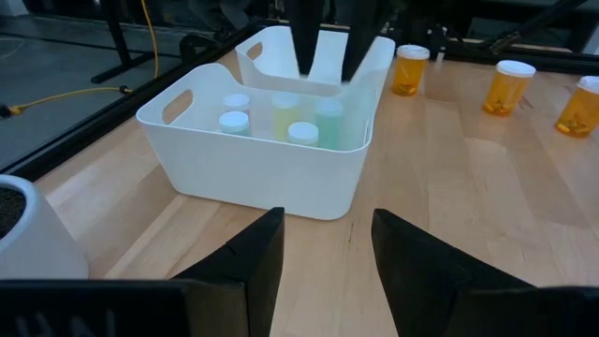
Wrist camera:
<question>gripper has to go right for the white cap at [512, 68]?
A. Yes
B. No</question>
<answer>A.</answer>
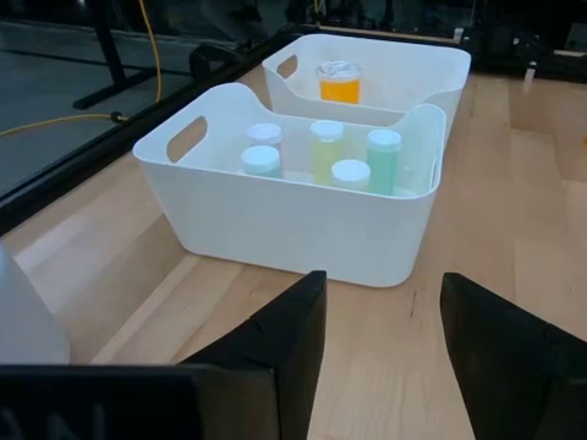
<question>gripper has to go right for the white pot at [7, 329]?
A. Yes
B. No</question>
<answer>B.</answer>
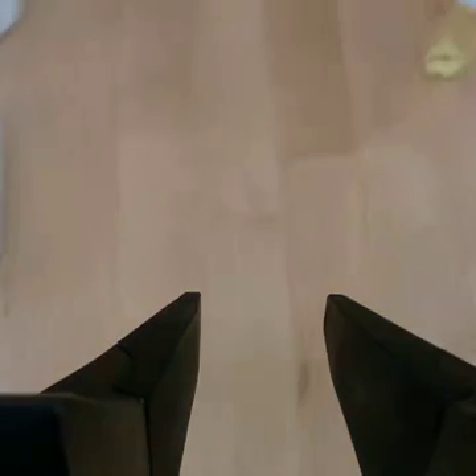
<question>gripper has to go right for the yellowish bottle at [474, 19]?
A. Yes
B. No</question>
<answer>A.</answer>
